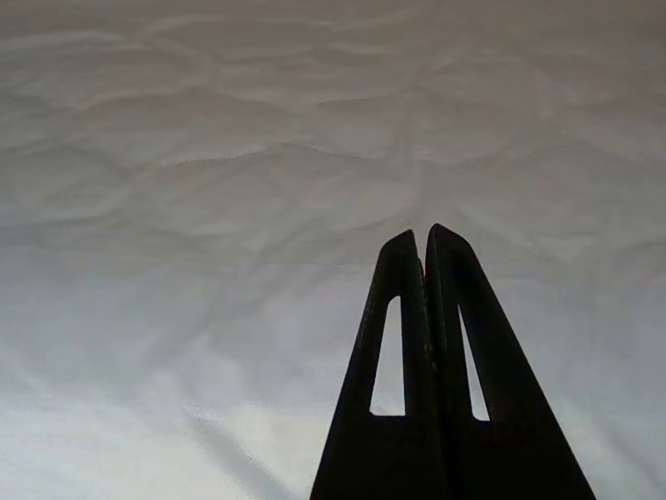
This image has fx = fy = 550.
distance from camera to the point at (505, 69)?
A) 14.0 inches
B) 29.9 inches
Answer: B)
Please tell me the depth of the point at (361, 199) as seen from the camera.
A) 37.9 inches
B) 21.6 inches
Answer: B)
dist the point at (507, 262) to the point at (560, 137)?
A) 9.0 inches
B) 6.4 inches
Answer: A)
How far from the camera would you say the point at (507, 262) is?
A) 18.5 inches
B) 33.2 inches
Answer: A)
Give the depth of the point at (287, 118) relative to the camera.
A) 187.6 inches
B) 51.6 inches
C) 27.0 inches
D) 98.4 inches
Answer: C)
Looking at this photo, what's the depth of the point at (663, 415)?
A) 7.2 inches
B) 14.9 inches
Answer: B)
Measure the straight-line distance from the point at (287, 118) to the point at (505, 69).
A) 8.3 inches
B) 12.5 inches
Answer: B)
